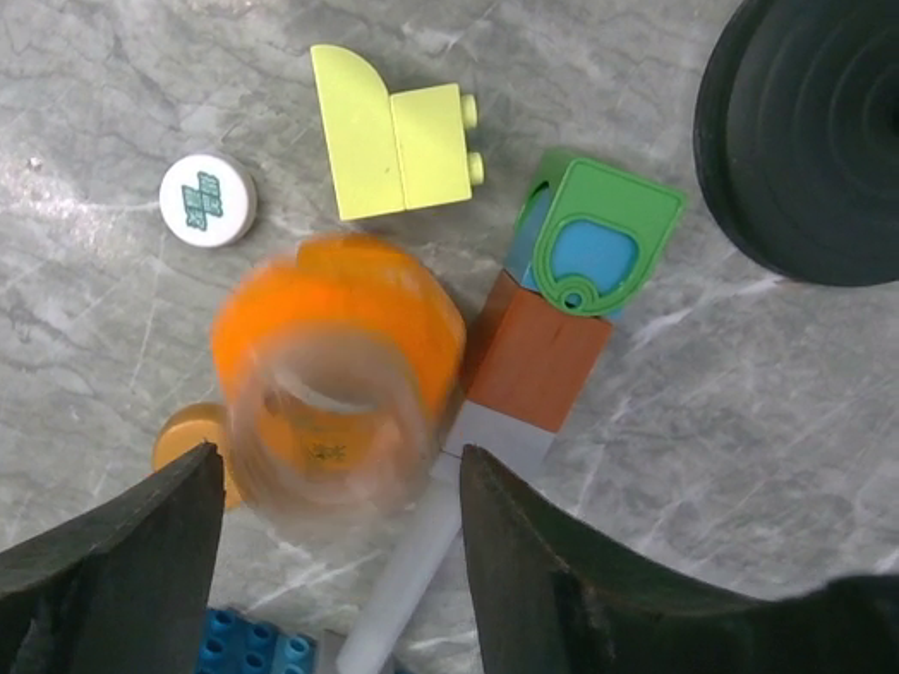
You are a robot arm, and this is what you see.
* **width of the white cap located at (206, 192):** 3.1 cm
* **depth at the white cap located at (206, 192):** 21.3 cm
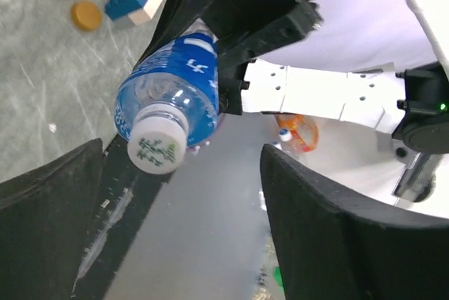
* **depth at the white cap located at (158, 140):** 15.4 cm
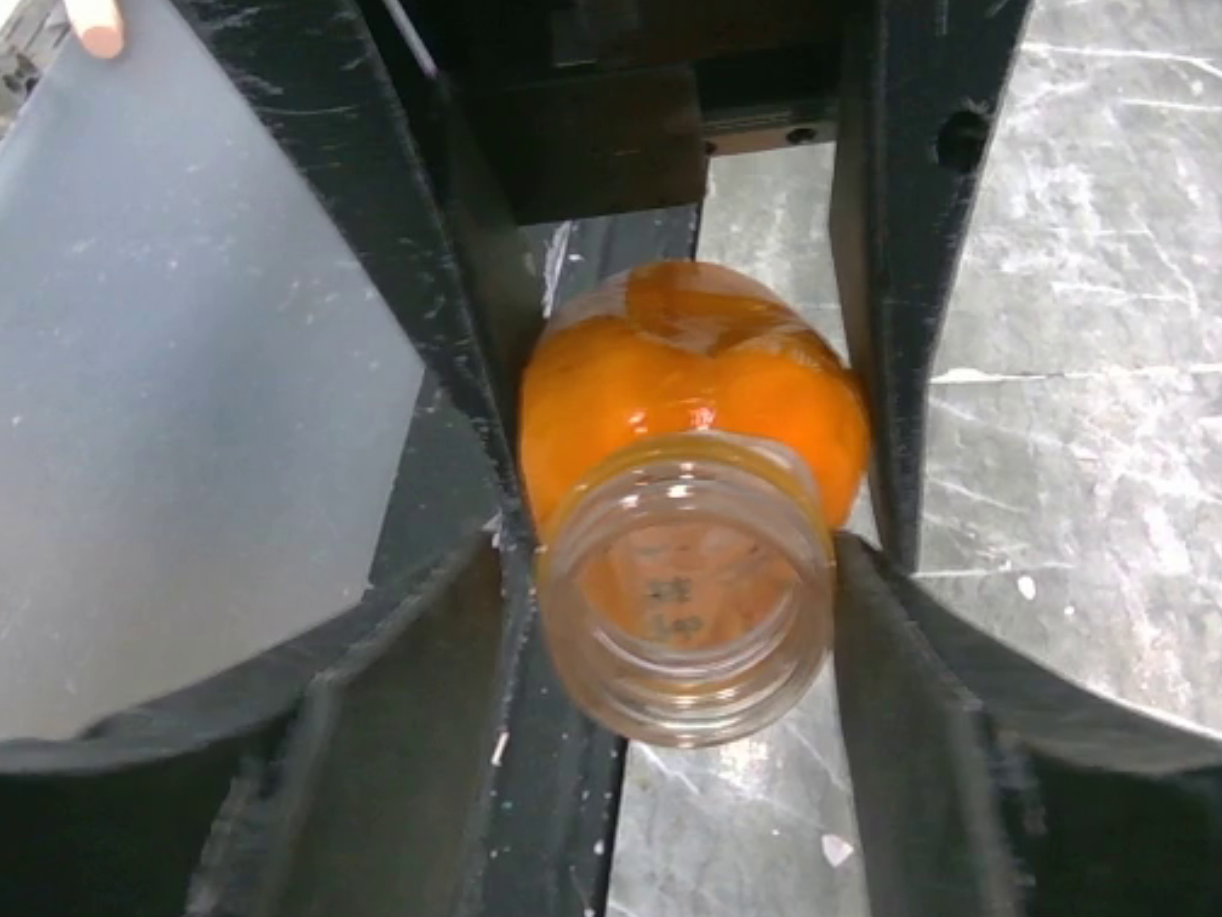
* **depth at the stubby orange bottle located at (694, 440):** 13.0 cm
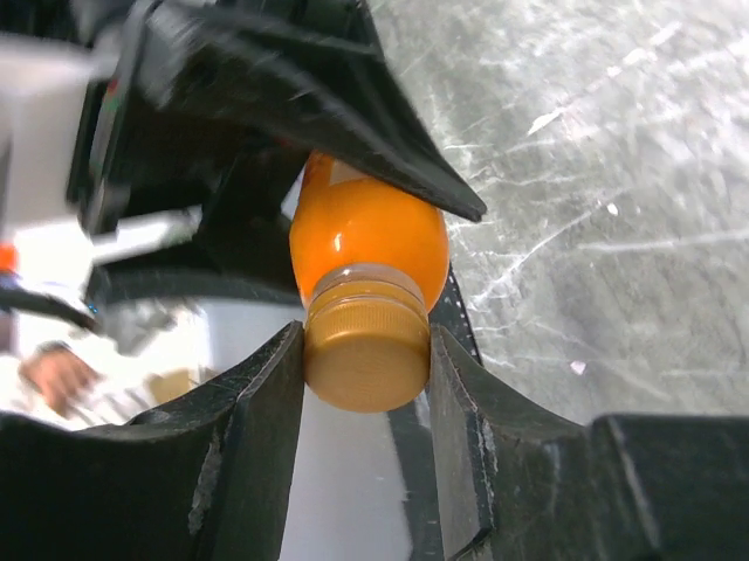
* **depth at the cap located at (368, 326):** 12.8 cm
